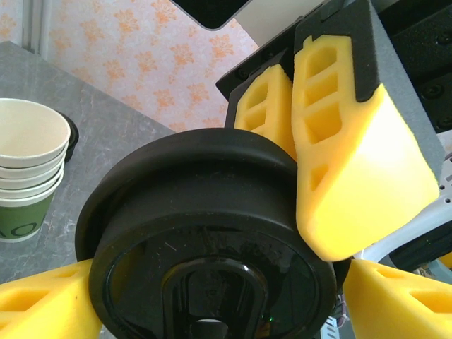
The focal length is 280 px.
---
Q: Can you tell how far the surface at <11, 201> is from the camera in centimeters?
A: 28.4 centimetres
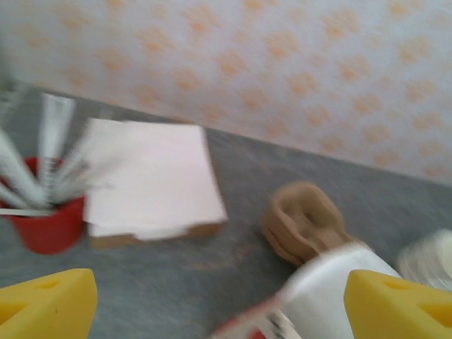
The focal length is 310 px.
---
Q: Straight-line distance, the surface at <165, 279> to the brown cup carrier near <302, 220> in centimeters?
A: 24.4 centimetres
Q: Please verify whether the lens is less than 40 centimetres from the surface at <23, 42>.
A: no
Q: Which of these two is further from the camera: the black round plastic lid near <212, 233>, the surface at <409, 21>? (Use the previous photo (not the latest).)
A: the surface at <409, 21>
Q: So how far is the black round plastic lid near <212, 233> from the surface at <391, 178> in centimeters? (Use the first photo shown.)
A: 4.4 centimetres
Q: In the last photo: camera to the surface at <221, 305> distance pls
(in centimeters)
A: 47.0 centimetres
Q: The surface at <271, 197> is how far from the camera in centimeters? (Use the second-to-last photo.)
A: 6.7 centimetres
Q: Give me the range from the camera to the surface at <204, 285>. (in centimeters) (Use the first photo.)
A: 7.8 centimetres
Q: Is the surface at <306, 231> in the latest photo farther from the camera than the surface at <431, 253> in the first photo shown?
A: yes
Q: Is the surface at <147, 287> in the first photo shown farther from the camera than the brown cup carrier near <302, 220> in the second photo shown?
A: no
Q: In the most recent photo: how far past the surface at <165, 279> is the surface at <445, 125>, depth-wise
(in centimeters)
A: 19.0 centimetres
